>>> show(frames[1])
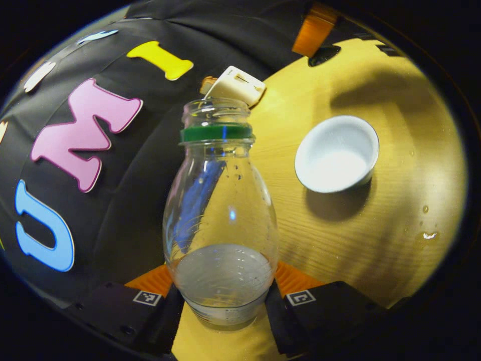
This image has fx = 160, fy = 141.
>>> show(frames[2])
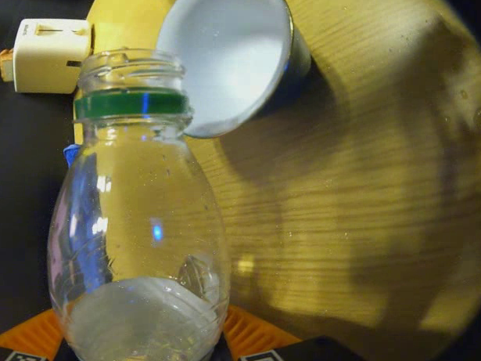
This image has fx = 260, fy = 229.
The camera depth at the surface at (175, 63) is 76 mm.
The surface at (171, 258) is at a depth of 69 mm.
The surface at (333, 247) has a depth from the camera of 117 mm.
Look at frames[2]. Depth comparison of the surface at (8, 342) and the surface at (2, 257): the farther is the surface at (2, 257).
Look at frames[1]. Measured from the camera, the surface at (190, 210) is 67 mm away.
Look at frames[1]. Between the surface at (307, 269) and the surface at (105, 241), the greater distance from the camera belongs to the surface at (105, 241).
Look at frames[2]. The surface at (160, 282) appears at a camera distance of 68 mm.
